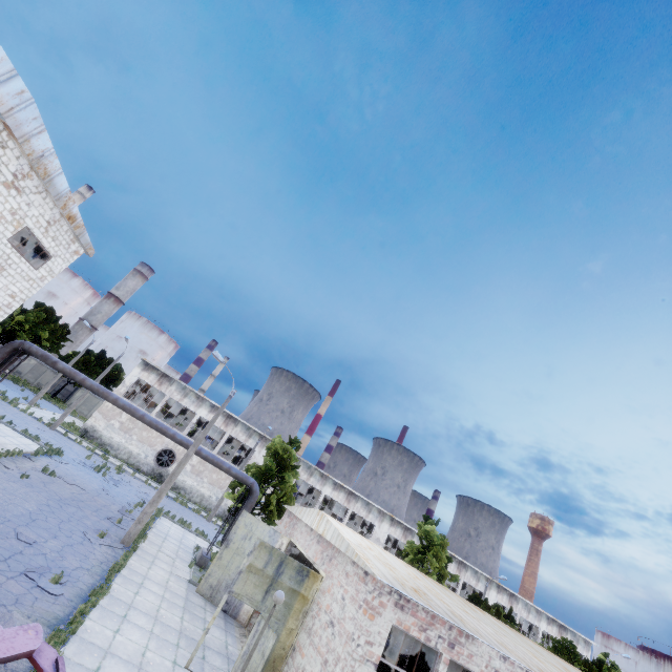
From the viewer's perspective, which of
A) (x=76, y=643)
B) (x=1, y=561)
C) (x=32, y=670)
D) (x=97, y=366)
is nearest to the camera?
(x=32, y=670)

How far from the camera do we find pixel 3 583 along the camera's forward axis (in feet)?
30.6

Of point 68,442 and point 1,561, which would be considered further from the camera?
point 68,442

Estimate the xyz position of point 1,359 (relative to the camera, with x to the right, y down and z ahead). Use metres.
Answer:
(-19.42, 1.37, 19.52)

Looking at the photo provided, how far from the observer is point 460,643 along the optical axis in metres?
9.34

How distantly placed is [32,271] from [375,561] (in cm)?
2102

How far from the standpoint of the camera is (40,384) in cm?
5109

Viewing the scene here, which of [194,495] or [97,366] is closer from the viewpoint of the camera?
[194,495]

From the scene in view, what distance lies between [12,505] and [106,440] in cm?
2532

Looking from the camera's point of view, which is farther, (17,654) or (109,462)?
(109,462)

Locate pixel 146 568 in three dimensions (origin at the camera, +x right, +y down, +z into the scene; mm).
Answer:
(-8642, 10605, 15320)

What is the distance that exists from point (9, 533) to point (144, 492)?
61.9ft

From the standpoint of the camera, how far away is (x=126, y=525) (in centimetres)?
1883

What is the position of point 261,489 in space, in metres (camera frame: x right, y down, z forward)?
(-5.09, 10.57, 23.09)

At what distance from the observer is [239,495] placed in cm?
2250

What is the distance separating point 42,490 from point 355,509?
111 ft

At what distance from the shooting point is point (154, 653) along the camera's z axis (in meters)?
10.2

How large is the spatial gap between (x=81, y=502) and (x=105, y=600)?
9366 millimetres

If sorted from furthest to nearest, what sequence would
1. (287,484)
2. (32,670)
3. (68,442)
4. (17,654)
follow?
(68,442)
(287,484)
(32,670)
(17,654)

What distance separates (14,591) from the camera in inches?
364

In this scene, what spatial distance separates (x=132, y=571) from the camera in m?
14.3

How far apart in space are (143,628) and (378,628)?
26.3 ft

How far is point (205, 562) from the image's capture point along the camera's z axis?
19.6 m
